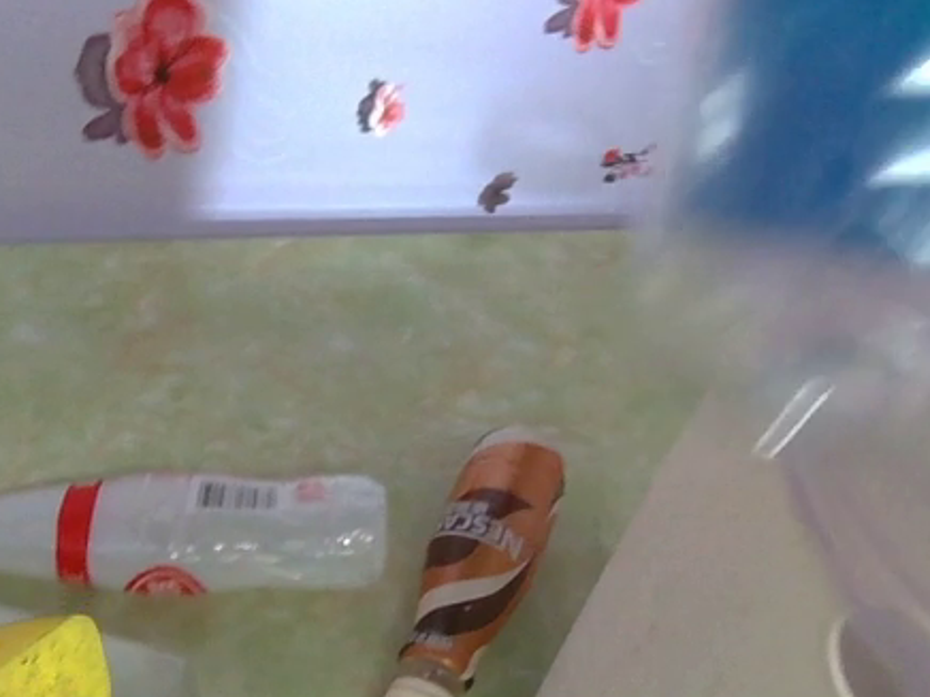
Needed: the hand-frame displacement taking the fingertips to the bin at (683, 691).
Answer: 4.4 cm to the right / 11.9 cm down / 8.5 cm forward
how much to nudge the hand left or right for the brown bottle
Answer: 2.1 cm to the left
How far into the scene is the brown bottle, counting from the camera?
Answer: 40.3 cm
